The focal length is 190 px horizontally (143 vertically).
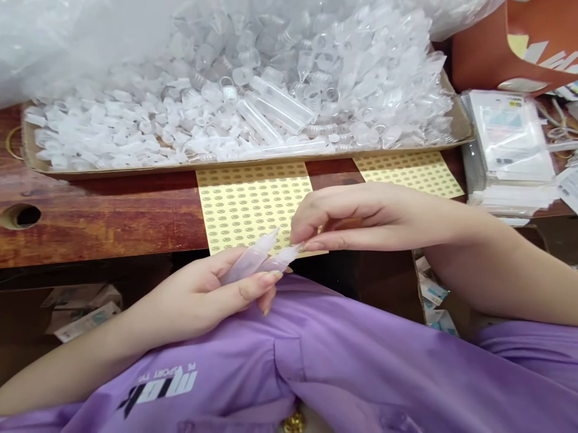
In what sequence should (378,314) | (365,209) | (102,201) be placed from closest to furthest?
(365,209) → (102,201) → (378,314)

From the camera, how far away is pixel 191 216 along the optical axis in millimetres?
189

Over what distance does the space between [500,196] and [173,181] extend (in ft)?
1.229

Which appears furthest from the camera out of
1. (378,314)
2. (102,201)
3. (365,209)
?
(378,314)

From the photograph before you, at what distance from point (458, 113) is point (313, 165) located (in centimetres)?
21.2

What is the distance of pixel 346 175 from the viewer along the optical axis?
247 mm

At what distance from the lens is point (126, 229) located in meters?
0.170

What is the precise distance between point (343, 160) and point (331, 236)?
0.528 feet

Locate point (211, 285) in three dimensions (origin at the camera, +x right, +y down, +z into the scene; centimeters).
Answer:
(-5.4, 6.4, 12.7)

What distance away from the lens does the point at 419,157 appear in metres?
0.282

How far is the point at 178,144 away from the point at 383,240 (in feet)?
0.716

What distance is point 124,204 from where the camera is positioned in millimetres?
175

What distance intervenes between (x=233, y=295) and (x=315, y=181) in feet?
0.594

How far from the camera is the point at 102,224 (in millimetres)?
165

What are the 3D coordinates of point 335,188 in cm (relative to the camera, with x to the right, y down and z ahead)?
(3.4, -2.7, 14.9)

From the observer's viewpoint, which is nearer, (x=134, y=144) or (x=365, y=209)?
(x=365, y=209)

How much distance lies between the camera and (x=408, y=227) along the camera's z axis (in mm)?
128

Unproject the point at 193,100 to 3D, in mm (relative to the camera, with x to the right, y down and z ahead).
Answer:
(-95, -152, 184)

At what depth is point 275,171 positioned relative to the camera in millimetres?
223

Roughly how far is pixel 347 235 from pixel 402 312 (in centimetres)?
47.8

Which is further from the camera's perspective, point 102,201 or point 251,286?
point 102,201

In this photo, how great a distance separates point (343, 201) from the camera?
12.6 cm
